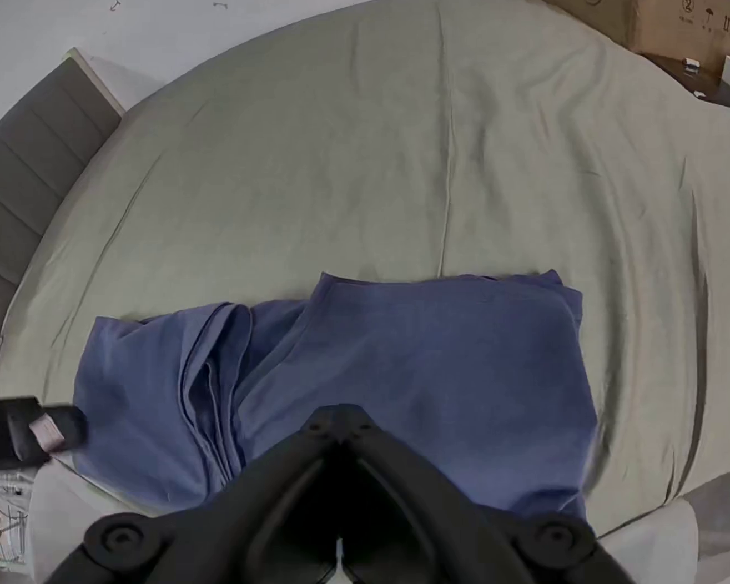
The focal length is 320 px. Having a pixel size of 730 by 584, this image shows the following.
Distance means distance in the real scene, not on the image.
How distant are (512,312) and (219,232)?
0.931 ft

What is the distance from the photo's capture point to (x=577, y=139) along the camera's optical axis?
0.818 feet

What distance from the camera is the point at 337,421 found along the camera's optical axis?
9.5cm

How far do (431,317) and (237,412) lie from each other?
13.8 cm

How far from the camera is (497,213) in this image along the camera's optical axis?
23.4 cm

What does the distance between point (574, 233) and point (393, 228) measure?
0.146m

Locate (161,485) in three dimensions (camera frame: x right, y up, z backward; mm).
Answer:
(-140, -140, -165)

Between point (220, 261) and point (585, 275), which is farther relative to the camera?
point (220, 261)

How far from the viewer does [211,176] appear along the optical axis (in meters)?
0.365

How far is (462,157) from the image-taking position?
0.270 m

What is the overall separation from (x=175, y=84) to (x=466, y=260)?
3.590 ft

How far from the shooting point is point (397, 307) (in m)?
0.198

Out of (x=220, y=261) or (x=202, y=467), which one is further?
(x=220, y=261)

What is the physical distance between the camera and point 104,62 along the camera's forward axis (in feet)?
2.208

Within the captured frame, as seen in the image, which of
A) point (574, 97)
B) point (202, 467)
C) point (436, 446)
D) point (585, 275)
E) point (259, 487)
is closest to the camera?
point (259, 487)

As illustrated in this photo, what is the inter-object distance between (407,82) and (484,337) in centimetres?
35.8

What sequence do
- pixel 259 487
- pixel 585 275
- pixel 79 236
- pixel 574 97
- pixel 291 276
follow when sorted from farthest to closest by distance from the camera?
pixel 79 236, pixel 574 97, pixel 291 276, pixel 585 275, pixel 259 487

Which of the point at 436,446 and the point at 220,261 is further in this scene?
the point at 220,261

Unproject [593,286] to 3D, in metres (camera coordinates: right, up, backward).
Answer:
(0.162, 0.002, -0.187)

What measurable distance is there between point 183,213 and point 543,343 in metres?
0.396

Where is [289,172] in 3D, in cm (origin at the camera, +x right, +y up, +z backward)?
(-8.1, 13.0, -32.1)

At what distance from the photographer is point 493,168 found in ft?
0.836

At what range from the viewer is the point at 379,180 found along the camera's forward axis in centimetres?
28.1
